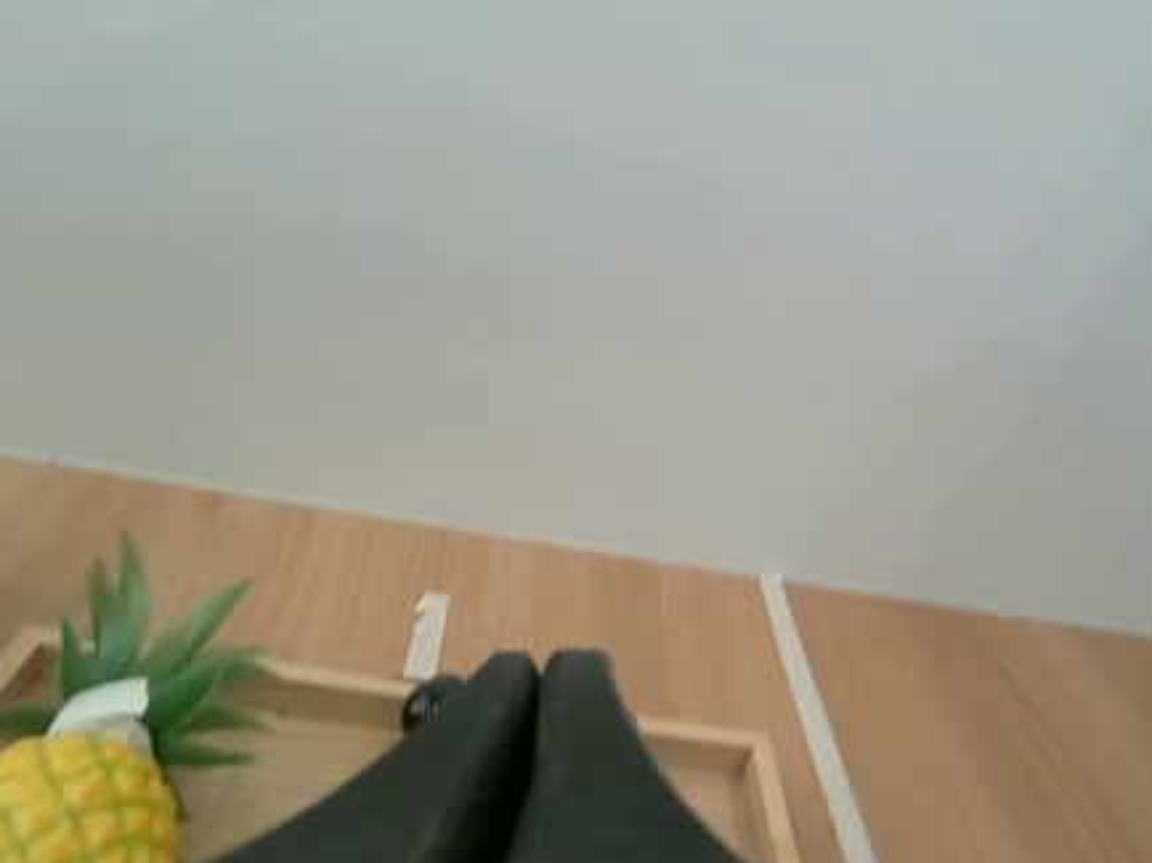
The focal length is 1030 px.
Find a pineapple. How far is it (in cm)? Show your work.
Location: (59, 827)
Edge pixels: (2, 751), (176, 859)
Apparent span = √((176 − 2)² + (859 − 751)²) = 205 px
Real span ≈ 4.8 cm
Depth = focal length × real span ÷ apparent span = 1030 × 4.8 ÷ 205 = 24.1 cm
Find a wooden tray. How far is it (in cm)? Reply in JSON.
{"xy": [335, 720], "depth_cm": 35.0}
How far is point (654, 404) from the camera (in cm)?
48.5
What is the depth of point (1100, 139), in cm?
45.2
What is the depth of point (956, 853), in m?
0.372
